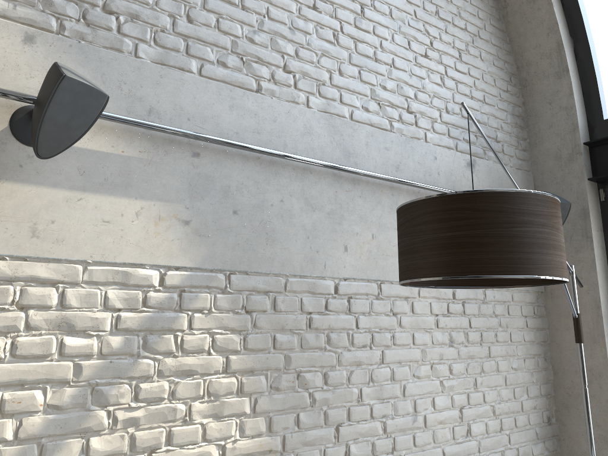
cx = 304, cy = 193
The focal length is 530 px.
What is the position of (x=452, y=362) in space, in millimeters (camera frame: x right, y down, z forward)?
(771, 878, 2736)

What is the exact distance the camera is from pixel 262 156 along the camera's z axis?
7.42ft

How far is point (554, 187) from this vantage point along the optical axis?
3.40m

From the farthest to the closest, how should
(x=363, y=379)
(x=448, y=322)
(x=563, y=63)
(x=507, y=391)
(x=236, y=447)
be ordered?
(x=563, y=63), (x=507, y=391), (x=448, y=322), (x=363, y=379), (x=236, y=447)

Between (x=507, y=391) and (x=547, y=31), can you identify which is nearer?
(x=507, y=391)

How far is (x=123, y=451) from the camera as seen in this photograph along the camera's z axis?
1.72m

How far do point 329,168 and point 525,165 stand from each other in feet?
5.60

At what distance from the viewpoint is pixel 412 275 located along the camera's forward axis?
1731 mm

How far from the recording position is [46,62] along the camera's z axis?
71.1 inches

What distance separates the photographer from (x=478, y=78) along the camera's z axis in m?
3.37

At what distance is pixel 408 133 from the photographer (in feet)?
9.40

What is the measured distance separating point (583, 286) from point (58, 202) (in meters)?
2.93

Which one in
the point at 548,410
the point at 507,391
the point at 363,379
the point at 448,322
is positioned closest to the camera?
the point at 363,379

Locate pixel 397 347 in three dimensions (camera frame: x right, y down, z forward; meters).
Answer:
(0.45, 0.74, 2.53)

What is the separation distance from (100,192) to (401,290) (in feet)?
4.94

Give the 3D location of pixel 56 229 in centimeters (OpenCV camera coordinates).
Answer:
(-81, 12, 172)

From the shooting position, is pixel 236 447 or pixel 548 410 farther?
pixel 548 410

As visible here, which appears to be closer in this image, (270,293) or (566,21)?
(270,293)

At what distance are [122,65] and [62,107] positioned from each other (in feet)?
1.60

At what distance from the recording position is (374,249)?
8.36ft

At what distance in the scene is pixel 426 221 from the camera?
1.70 meters

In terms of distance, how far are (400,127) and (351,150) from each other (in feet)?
1.34

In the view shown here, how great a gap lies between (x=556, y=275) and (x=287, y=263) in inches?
41.4
